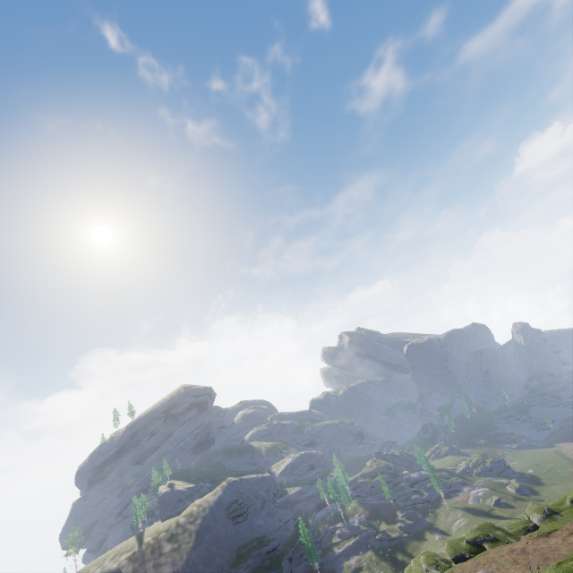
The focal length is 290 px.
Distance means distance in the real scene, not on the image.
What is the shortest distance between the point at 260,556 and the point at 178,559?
2198cm

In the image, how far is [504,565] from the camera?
38.0 meters

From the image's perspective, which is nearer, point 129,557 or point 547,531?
point 547,531

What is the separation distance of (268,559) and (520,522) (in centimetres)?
6469

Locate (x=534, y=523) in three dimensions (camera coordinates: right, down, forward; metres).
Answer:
(40.10, 38.36, 46.41)

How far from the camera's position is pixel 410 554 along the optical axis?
256 feet

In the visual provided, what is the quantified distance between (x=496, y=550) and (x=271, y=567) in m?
62.2

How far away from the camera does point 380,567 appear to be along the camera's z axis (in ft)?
255

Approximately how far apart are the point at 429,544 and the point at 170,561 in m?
69.6

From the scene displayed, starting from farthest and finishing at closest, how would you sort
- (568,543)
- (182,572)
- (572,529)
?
(182,572), (572,529), (568,543)

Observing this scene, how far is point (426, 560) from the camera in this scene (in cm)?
4409

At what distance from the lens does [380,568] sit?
77.2 meters

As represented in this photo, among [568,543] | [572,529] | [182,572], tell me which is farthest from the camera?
[182,572]

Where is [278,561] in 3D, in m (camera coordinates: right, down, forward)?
(-2.07, 74.71, 77.75)

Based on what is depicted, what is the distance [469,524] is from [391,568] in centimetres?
2414

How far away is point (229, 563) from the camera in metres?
79.4

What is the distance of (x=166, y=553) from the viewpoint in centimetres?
7788

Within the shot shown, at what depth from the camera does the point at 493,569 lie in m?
38.0

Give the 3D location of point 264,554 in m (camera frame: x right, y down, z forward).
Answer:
(-6.06, 74.11, 79.19)

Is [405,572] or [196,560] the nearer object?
[405,572]

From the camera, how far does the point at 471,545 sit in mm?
43500

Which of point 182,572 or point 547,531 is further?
point 182,572

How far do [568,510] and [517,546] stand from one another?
45.4ft
